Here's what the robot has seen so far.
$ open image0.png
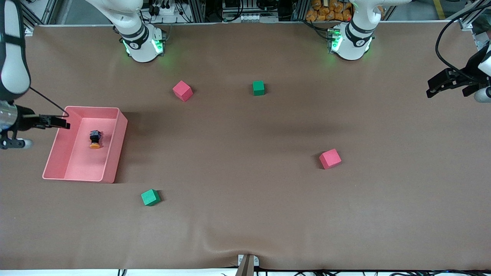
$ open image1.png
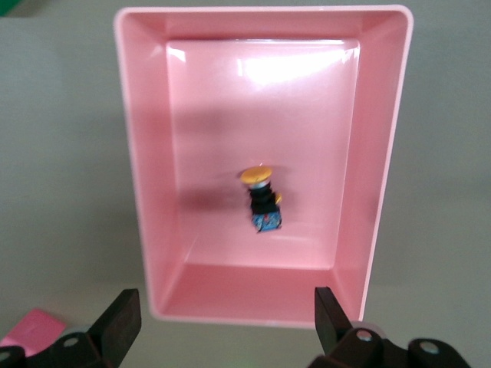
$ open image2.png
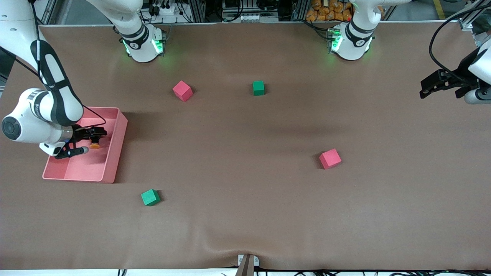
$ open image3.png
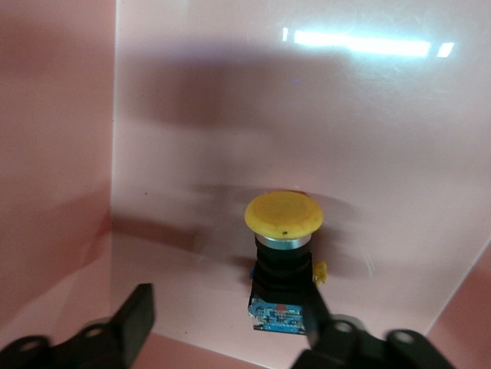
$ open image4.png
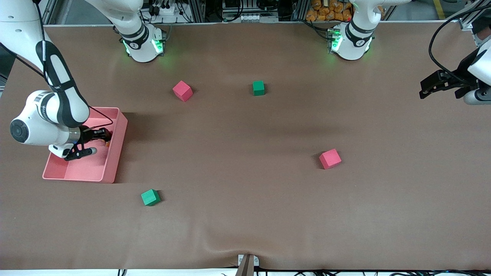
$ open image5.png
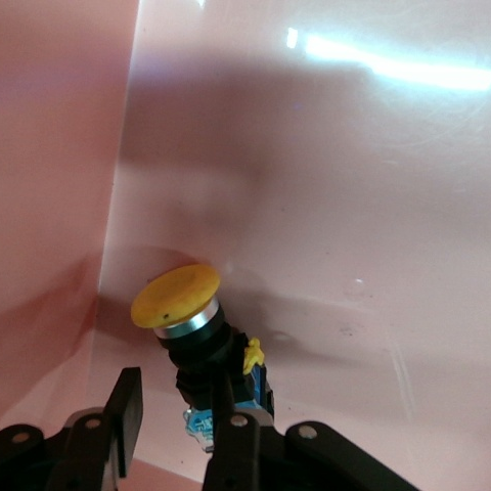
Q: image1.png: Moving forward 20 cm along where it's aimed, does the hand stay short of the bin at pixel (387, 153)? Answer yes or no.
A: no
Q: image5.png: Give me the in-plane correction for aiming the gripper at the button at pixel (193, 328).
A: 0.8 cm to the right, 2.9 cm up
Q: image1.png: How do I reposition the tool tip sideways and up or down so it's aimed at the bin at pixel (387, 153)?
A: 14.0 cm to the right, 7.6 cm up
